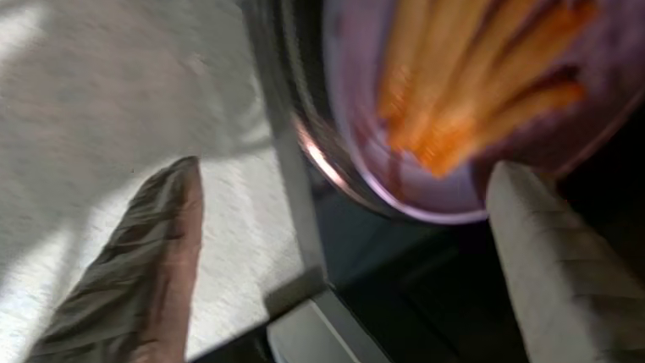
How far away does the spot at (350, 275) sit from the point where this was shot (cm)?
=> Approximately 27.7 centimeters.
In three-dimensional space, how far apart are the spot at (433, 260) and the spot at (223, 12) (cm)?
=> Best guess: 15.7 centimeters.
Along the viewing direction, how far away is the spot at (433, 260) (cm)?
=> Its depth is about 28.5 centimeters.
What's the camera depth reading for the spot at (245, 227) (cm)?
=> That's 30.4 centimeters.
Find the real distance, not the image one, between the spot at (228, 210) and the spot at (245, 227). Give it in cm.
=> Best guess: 1.7 centimeters.
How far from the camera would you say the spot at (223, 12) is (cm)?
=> Approximately 23.2 centimeters.
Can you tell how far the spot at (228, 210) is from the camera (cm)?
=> It's 29.2 centimeters away.
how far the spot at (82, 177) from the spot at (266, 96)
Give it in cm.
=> Around 9.2 centimeters, point to point.
